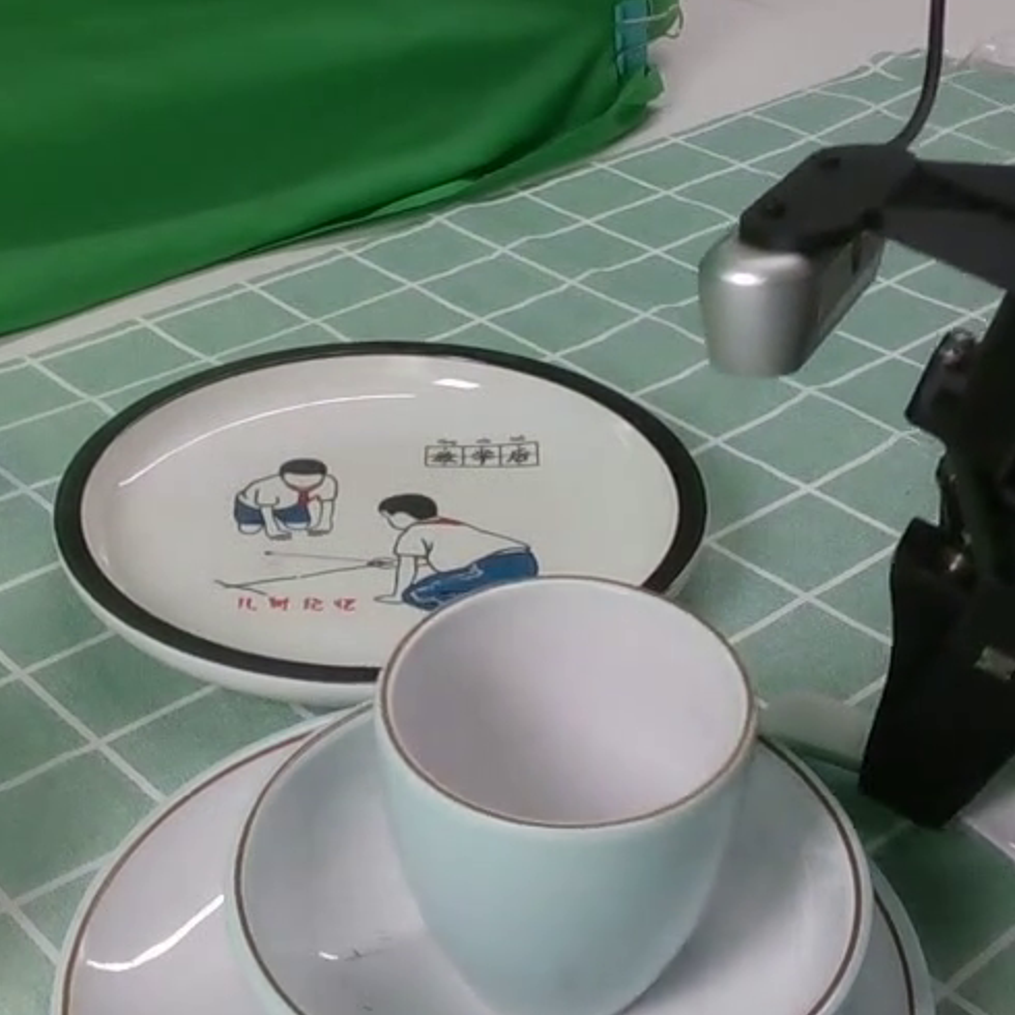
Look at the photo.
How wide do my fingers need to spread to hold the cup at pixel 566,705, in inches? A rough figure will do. 3
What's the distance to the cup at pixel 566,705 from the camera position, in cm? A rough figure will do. 39
